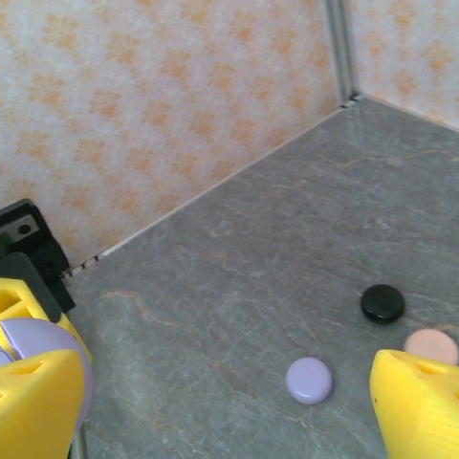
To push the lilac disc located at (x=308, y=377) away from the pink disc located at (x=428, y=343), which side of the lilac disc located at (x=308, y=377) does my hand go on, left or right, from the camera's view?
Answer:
right
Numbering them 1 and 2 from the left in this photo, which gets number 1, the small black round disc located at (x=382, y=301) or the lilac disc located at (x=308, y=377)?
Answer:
the lilac disc
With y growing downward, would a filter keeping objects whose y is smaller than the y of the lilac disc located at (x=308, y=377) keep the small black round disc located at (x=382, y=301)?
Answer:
yes
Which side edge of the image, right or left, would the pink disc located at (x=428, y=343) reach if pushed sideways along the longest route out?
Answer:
left
